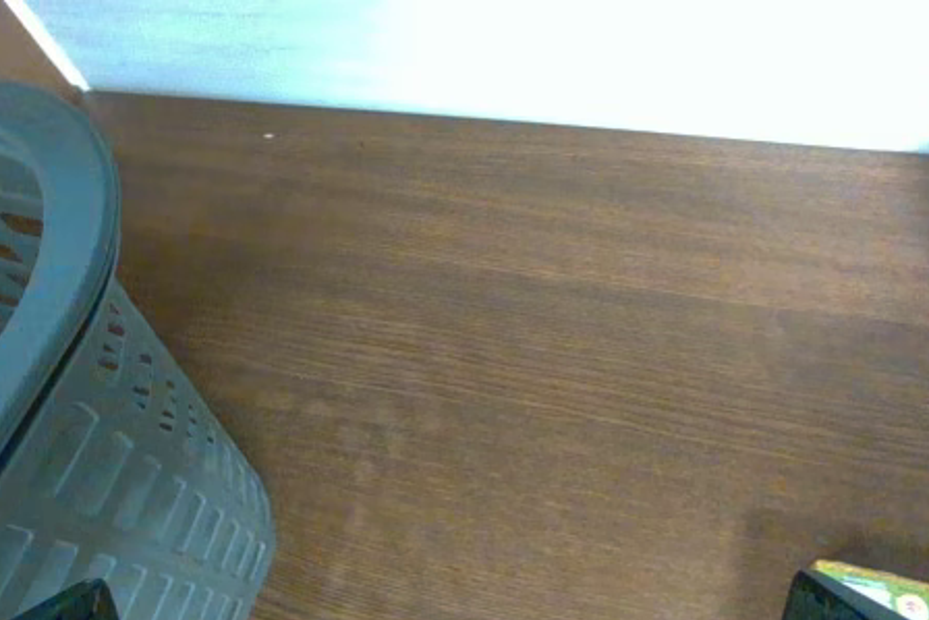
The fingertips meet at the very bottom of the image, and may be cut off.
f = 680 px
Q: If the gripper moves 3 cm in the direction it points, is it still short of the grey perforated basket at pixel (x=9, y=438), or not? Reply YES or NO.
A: YES
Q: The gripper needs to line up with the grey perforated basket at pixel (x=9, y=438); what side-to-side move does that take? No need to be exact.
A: 10 cm left
